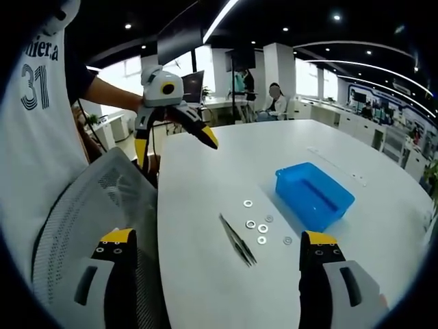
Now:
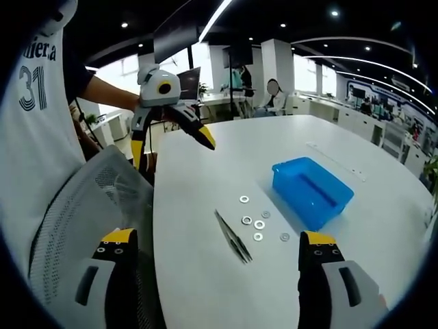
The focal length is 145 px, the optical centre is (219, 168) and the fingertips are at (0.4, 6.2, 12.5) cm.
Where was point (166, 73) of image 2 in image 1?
[170, 74]
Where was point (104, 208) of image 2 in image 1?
[106, 210]
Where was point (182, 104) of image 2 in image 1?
[185, 105]
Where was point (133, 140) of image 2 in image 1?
[136, 138]
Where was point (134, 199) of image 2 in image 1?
[136, 201]
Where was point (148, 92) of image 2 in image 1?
[151, 92]
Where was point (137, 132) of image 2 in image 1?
[141, 131]
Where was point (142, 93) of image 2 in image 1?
[145, 93]
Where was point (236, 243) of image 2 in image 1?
[241, 247]
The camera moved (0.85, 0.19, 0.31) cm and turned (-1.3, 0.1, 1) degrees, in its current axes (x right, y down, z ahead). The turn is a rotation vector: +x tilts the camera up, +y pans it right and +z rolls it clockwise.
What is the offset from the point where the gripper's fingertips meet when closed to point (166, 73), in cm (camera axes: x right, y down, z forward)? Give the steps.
Match in image 1: (170, 74)
Lens distortion: too large to triangulate
Depth ~ 20.4 cm
Right of the camera ~ -9.4 cm
Down from the camera ~ -16.6 cm
Offset = (right, down, depth) - fingertips = (-9.4, -16.6, 20.4) - (0.4, 6.2, 12.5) = (-9.8, -22.8, 7.9) cm
If I closed now, would that point be between the fingertips? no
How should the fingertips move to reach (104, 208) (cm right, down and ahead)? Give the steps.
Match in image 1: (106, 210)
Lens distortion: too large to triangulate
Depth ~ 19.9 cm
Right of the camera ~ -21.5 cm
Down from the camera ~ 7.5 cm
Offset = (right, down, depth) - fingertips = (-21.5, 7.5, 19.9) - (0.4, 6.2, 12.5) = (-21.9, 1.3, 7.4) cm
If I closed now, would that point be between the fingertips? no
